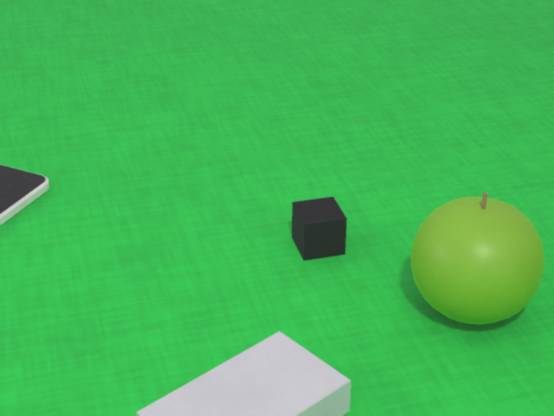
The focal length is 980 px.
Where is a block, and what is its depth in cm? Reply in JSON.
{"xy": [318, 228], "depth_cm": 64.1}
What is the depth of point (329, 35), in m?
1.001
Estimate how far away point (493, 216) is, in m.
0.564
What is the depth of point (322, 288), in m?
0.625
